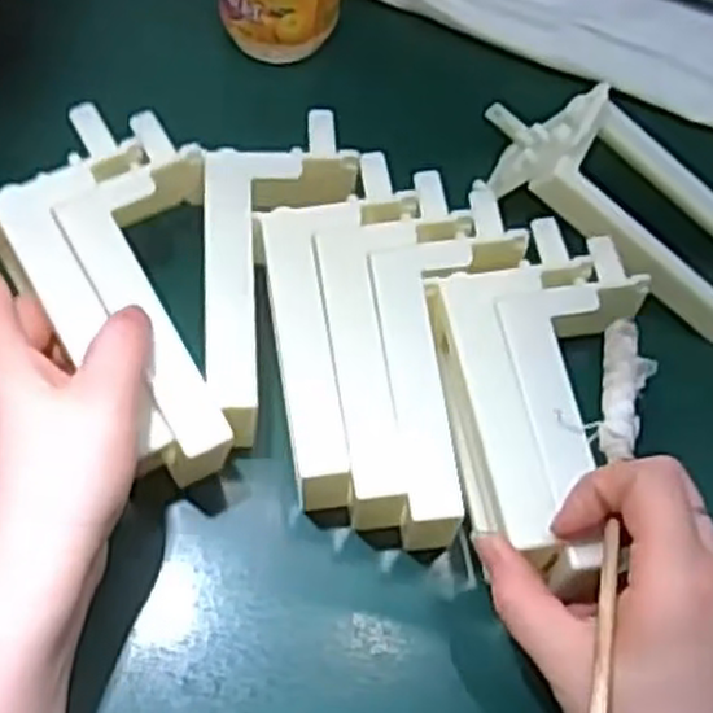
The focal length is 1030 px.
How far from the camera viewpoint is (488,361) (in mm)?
428

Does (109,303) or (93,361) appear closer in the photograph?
(93,361)

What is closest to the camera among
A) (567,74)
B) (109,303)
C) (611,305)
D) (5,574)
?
(5,574)

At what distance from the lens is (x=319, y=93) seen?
54.5 cm

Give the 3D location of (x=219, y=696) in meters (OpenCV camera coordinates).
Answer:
(-0.055, 0.136, 0.407)

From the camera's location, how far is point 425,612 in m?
0.433

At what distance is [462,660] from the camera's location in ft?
1.395

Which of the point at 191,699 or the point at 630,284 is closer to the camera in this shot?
the point at 191,699

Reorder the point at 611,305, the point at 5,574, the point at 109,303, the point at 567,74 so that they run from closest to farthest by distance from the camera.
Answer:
the point at 5,574
the point at 109,303
the point at 611,305
the point at 567,74

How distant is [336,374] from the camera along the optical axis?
0.422 metres

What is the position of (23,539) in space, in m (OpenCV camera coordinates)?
(-0.112, 0.062, 0.339)

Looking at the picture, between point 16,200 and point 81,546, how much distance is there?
0.149 m

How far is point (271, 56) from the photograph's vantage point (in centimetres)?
54.3

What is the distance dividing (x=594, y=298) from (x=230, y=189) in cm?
16.2

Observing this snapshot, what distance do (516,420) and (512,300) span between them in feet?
0.184

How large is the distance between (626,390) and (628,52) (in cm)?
21.1

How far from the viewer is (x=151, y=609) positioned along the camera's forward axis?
421 mm

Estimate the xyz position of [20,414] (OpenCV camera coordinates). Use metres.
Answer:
(-0.116, 0.020, 0.350)

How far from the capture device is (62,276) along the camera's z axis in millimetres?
408

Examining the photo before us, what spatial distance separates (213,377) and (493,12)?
10.34 inches

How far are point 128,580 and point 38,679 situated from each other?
9.1cm

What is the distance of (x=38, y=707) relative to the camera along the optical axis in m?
0.337
